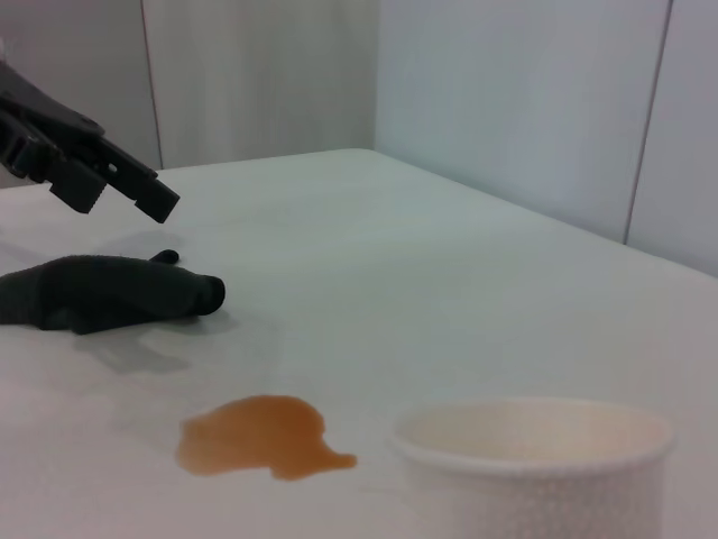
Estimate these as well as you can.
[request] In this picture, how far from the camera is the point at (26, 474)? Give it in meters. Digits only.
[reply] 0.284
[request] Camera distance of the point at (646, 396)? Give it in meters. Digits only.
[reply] 0.342
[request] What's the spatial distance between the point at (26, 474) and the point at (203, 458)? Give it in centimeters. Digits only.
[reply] 7.2
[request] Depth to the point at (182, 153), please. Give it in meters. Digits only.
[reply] 1.338
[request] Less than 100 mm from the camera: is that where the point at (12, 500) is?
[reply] No
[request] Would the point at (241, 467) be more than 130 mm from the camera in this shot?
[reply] Yes
